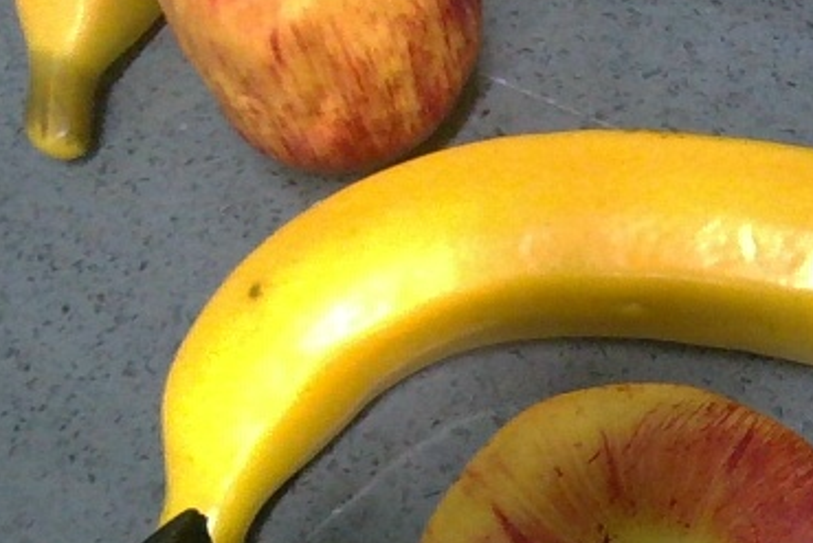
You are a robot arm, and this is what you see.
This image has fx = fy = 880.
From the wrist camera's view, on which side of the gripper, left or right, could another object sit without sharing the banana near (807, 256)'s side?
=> left
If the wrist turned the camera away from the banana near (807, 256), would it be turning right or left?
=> left
